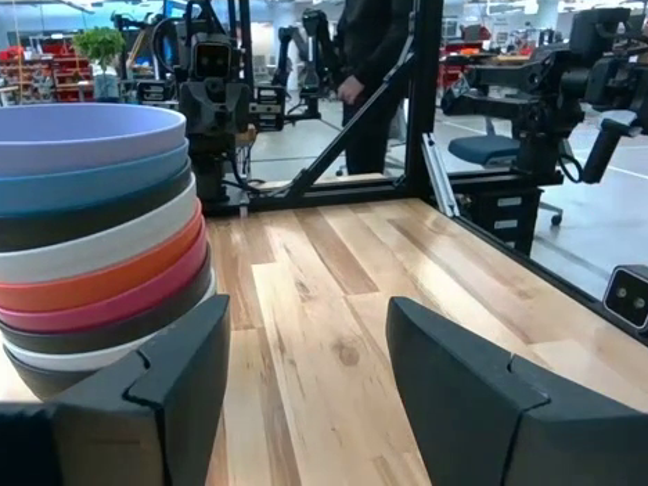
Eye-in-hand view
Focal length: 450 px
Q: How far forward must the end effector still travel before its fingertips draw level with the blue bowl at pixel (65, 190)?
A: Depth-wise, along the approach, the blue bowl at pixel (65, 190) lies in front of the fingers by 12 centimeters.
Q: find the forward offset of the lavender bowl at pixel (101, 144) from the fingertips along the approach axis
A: The approach-axis offset between the TCP and the lavender bowl at pixel (101, 144) is 13 centimeters.
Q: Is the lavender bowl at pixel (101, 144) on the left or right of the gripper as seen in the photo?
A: For alignment with the lavender bowl at pixel (101, 144), the direction of travel is left.
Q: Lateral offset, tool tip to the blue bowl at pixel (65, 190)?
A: The left/right displacement of the blue bowl at pixel (65, 190) relative to the tool tip is 11 centimeters to the left.
